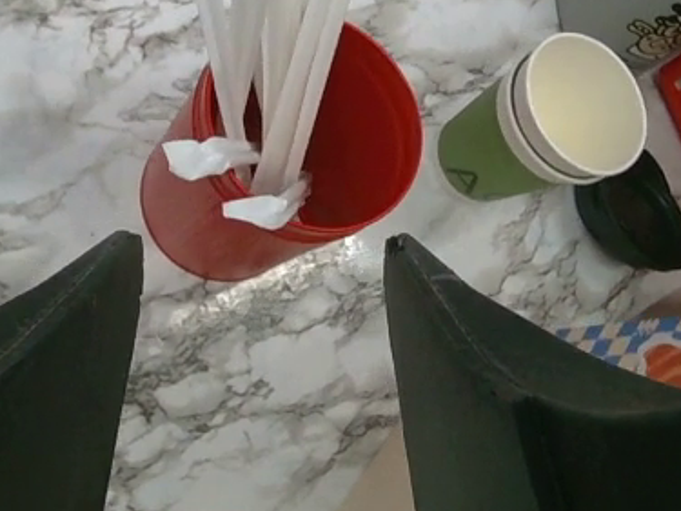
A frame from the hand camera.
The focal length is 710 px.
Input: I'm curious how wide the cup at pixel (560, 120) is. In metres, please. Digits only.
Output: 0.08
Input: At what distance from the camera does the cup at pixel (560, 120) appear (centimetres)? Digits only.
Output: 41
